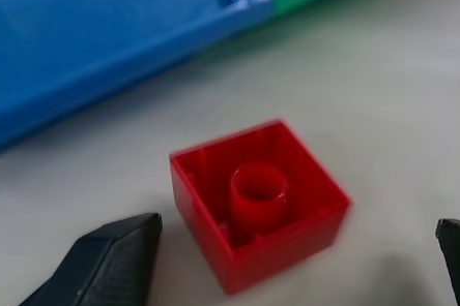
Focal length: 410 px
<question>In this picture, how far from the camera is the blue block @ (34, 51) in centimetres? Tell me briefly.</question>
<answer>Approximately 9.3 centimetres.</answer>
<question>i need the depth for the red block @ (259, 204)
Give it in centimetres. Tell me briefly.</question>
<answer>Maybe 8.9 centimetres.</answer>
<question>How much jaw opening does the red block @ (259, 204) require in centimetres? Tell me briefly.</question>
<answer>3.5 centimetres wide.</answer>
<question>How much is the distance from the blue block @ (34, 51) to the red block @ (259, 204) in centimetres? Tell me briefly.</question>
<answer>6.3 centimetres</answer>
